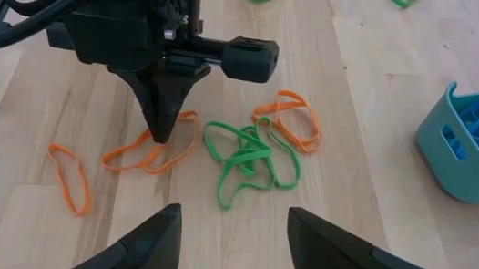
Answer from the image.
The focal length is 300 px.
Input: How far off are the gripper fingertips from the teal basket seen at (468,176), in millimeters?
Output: 236
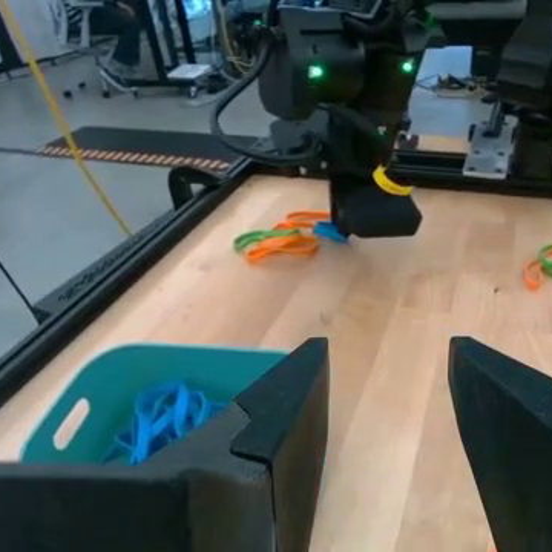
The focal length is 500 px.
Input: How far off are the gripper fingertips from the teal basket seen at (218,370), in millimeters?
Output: 226
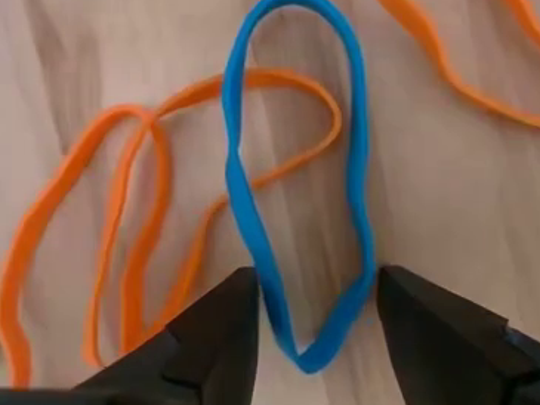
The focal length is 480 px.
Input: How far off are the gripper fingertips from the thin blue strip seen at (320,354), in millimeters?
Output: 13
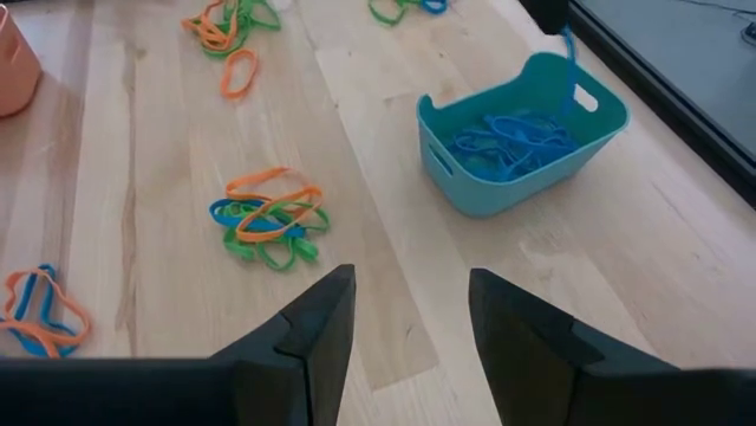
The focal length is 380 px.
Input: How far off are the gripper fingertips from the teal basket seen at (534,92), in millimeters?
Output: 307
